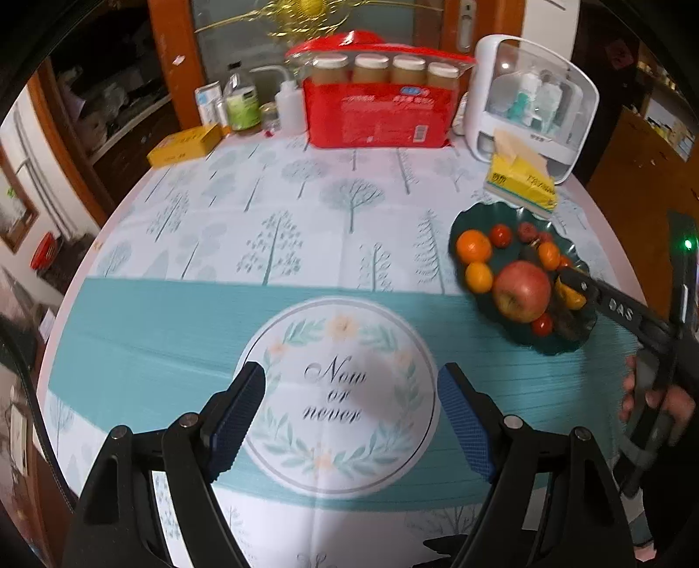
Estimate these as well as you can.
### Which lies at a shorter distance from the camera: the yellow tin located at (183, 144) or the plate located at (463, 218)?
Pretty sure it's the plate.

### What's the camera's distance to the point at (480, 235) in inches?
Somewhere near 11.2 in.

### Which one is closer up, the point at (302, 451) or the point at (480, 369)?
The point at (302, 451) is closer to the camera.

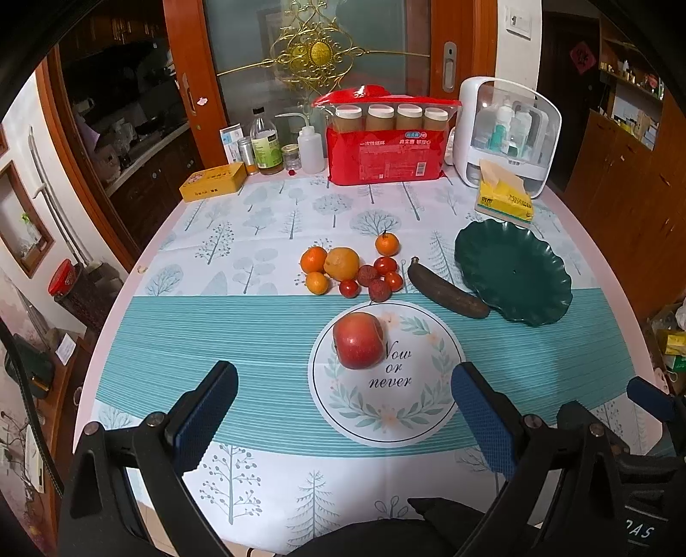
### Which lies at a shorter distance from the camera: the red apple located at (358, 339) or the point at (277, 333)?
Pretty sure it's the red apple located at (358, 339).

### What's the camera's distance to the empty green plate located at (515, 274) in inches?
Somewhere near 15.2 in.

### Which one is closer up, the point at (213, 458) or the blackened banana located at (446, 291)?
The point at (213, 458) is closer to the camera.

